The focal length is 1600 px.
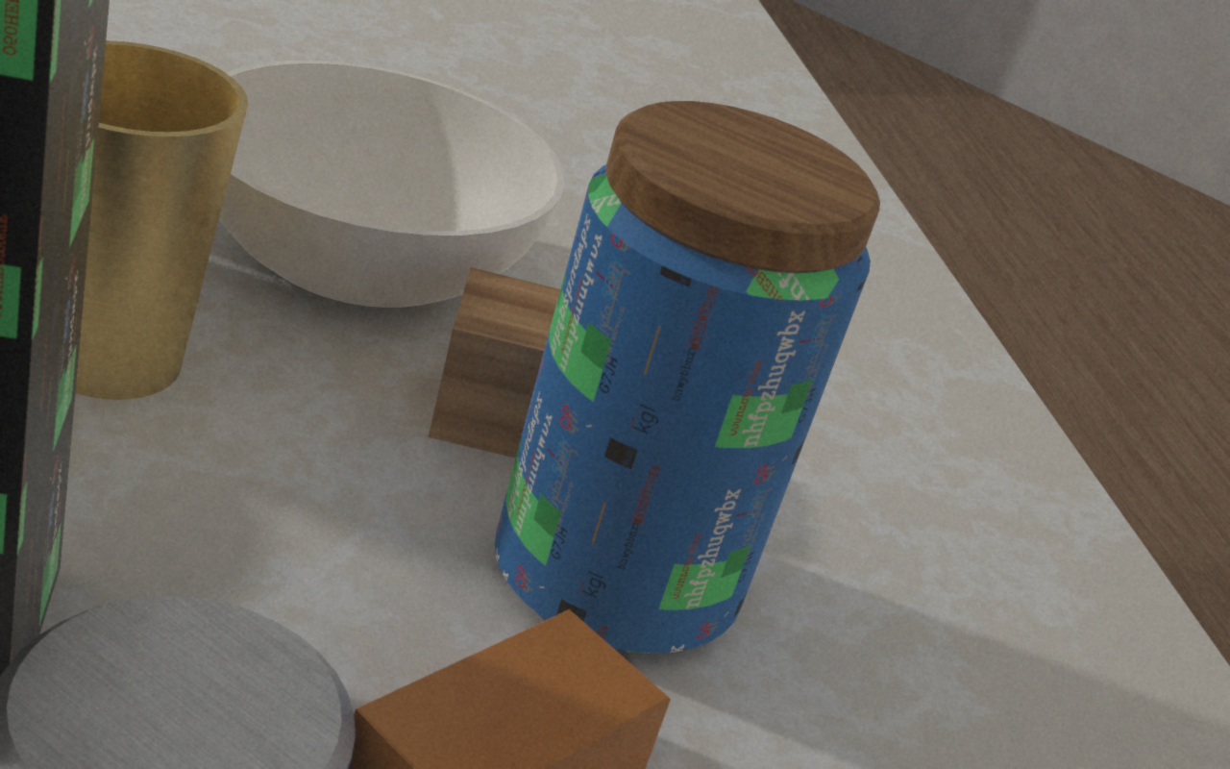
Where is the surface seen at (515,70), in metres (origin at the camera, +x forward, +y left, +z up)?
(0.864, 0.054, 0.169)

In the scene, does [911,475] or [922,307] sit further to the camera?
[922,307]

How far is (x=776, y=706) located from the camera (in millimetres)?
487

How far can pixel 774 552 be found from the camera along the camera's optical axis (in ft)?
1.816

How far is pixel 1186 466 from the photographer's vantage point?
77.96 inches

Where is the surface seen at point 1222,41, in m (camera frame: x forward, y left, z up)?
(2.745, -1.041, 0.587)

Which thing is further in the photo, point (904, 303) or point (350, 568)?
point (904, 303)

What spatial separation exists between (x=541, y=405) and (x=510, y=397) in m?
0.080

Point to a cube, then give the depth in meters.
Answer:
[493,361], 0.542 meters

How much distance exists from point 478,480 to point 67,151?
229 millimetres

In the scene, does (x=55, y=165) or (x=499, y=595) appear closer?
(x=55, y=165)

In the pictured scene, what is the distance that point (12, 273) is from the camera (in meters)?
0.328

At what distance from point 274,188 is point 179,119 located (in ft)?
0.413

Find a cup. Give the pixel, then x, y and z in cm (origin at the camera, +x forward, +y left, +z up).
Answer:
(153, 213), at (49.1, 14.1, 5.2)

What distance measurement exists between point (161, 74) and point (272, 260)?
85mm

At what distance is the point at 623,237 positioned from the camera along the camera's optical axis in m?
0.426

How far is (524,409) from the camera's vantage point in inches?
21.71

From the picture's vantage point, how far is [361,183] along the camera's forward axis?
68.1cm

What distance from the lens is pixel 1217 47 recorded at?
2752mm
